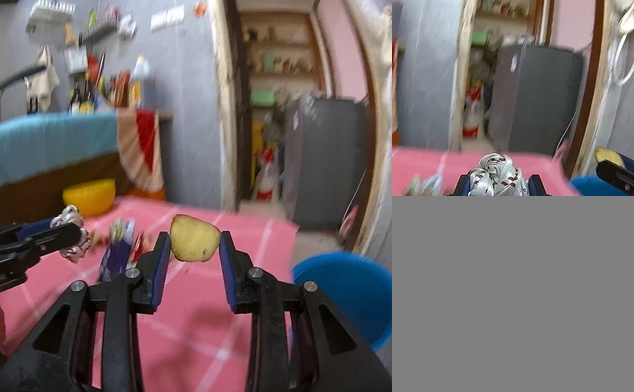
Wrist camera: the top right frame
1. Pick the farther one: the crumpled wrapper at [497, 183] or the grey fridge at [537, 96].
The grey fridge
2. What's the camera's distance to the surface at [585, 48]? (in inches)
51.5 inches
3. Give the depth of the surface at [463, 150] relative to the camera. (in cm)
143.2 centimeters
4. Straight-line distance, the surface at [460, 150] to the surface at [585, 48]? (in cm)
110.7 centimeters
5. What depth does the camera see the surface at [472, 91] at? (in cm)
165.9 centimeters
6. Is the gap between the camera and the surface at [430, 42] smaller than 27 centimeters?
No
